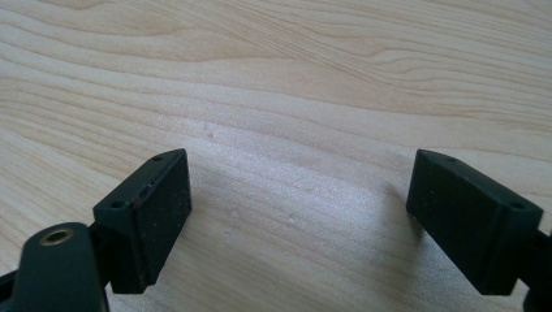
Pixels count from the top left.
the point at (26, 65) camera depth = 13.3 centimetres
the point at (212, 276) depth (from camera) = 9.1 centimetres
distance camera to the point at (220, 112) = 12.0 centimetres
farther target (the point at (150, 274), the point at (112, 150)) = the point at (112, 150)
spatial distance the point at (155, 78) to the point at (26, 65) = 6.4 centimetres
